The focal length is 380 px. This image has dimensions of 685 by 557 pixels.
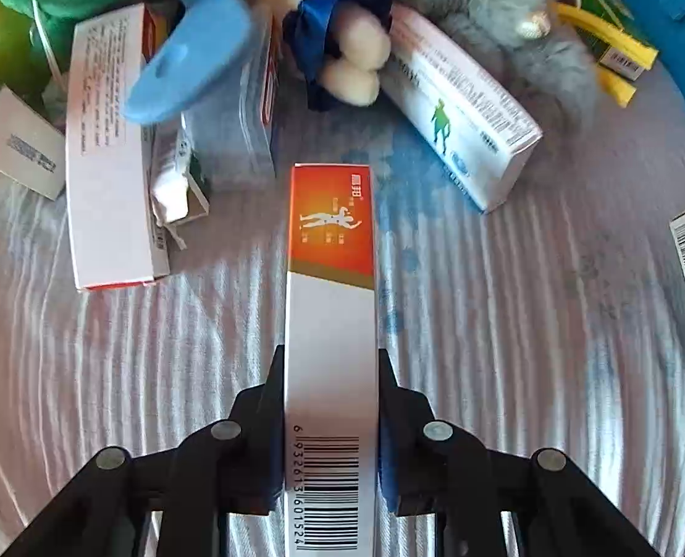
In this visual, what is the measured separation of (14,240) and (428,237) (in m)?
0.23

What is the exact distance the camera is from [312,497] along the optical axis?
0.09 metres

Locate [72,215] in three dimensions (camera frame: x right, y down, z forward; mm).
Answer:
(-115, -26, 131)

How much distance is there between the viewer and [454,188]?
0.19 meters

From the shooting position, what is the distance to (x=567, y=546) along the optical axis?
4.6 cm

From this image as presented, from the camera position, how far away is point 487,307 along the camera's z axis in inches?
6.62

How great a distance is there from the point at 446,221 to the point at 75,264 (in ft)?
0.57

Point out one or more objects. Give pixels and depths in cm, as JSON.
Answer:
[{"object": "striped cloth", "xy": [20, 370], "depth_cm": 13.3}, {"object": "long orange-and-white carton", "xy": [330, 339], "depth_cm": 10.0}]

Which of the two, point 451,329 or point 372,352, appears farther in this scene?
point 451,329

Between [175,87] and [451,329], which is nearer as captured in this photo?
[175,87]

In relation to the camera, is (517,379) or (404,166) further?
(404,166)

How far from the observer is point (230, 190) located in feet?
0.57

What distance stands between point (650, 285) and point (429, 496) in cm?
21.4

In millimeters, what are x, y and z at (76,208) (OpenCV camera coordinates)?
(-113, -29, 131)

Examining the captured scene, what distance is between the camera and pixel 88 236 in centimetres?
13.4

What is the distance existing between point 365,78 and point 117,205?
12.2 centimetres

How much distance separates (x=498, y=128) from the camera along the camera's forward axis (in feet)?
0.44

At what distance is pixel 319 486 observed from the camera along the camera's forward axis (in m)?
0.09
